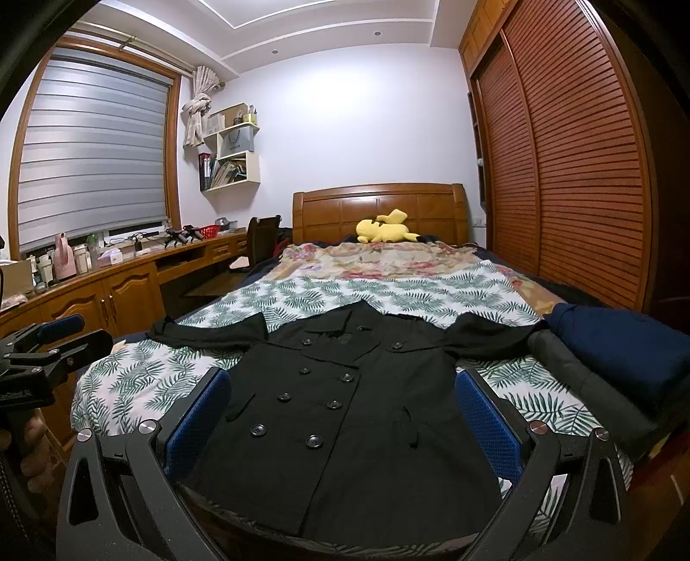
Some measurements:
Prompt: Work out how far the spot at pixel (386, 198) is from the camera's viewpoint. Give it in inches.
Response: Approx. 74.5 inches

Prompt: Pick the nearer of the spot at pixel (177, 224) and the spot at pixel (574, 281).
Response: The spot at pixel (574, 281)

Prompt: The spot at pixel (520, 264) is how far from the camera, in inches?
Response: Approx. 45.8 inches

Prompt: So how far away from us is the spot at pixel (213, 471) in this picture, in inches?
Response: Approx. 10.4 inches

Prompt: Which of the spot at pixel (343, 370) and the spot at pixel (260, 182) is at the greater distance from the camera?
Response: The spot at pixel (260, 182)

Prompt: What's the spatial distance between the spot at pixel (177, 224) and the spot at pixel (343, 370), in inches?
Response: Approx. 74.6 inches

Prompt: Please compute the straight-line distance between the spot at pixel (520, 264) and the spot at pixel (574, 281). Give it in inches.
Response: Approx. 19.7 inches

